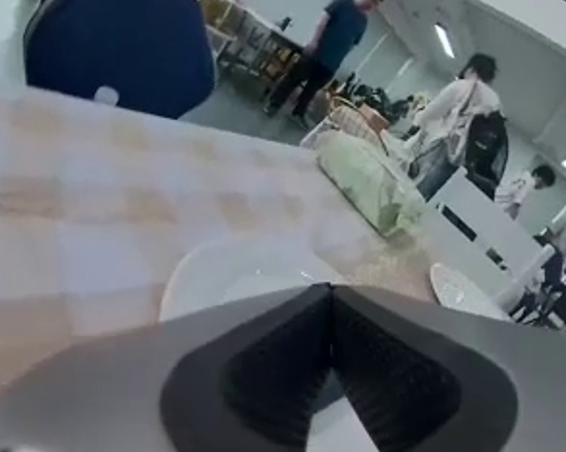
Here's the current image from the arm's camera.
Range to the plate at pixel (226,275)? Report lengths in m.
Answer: 0.179 m
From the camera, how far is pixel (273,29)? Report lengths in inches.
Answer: 102.6 in
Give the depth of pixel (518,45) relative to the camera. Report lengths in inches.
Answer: 87.8 in
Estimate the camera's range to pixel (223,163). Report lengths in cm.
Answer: 26.9 cm
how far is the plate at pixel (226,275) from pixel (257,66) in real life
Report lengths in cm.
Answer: 345.6 cm
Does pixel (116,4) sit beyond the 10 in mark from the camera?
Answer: Yes
